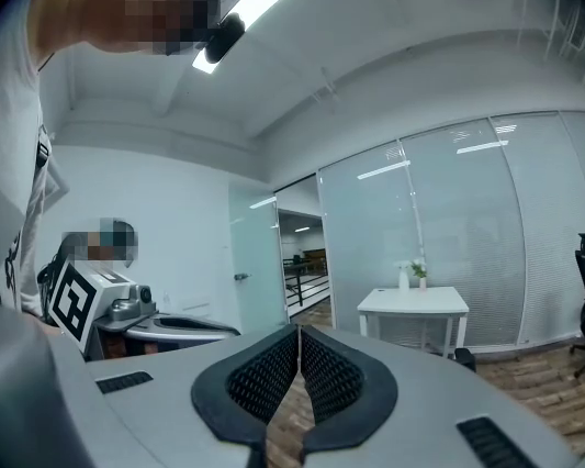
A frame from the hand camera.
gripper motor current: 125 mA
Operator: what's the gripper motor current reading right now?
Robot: the gripper motor current is 125 mA.
Operator: Identify whichever of the surface at (254, 99) and the surface at (377, 108) lies farther from the camera.
Robot: the surface at (254, 99)
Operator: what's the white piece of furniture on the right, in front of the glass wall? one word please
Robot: table
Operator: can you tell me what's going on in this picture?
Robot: a gripper with black textured fingers is held up in a white office-like room with frosted glass walls, with a person and another similar device off to the left.
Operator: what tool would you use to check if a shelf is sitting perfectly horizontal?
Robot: a spirit level
Operator: please estimate depth for the desk located at (412, 301)
Robot: 102 cm
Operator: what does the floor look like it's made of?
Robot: wood or wood-look planks
